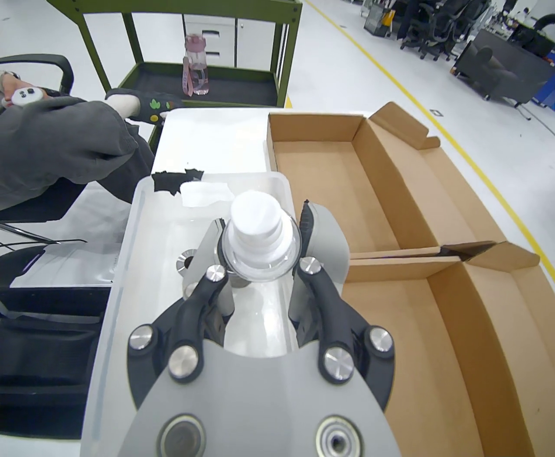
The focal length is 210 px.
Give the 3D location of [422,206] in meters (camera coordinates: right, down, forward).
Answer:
(0.245, -0.024, 0.324)

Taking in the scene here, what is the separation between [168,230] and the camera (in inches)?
13.34

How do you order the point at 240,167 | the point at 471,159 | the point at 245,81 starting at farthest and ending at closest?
1. the point at 471,159
2. the point at 245,81
3. the point at 240,167

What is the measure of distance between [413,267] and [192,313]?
1.006ft

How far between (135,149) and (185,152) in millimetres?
227

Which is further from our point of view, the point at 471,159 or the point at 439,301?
the point at 471,159

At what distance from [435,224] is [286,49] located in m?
0.69

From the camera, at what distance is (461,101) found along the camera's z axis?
7.391 ft

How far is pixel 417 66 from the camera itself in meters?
2.71

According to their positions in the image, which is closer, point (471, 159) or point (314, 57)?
point (471, 159)

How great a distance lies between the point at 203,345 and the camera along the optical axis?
0.06 meters

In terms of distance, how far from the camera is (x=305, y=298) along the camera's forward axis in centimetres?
8.5

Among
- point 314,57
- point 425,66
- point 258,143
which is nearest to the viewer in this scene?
point 258,143

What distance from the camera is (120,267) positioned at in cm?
20.8

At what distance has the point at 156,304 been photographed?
0.28 metres

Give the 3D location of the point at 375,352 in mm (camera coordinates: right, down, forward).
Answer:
(34, 42, 64)

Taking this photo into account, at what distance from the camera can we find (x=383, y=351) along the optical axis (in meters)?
0.07

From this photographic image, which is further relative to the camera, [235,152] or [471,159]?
[471,159]

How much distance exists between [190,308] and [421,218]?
1.158 ft

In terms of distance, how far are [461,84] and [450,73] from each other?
1.129ft

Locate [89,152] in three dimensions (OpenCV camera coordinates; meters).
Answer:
(-0.371, -0.142, 0.408)

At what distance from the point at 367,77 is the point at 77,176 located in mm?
2802

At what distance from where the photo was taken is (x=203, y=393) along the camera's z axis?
51 millimetres
